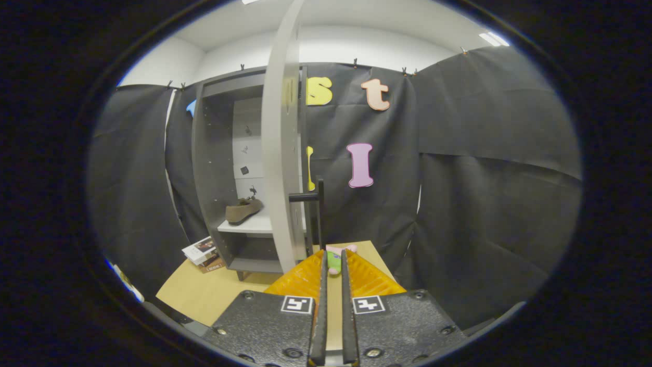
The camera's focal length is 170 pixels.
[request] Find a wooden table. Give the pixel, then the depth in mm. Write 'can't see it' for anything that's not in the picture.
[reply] (213, 292), 463 mm
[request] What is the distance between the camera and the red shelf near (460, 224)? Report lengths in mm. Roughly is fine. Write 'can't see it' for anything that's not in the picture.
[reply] can't see it
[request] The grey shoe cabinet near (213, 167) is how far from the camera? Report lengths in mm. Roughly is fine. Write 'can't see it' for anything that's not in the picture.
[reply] roughly 551 mm
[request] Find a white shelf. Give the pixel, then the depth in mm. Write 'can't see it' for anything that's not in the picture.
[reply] (252, 226), 582 mm
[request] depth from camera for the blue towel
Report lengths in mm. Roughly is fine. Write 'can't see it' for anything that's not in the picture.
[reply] can't see it
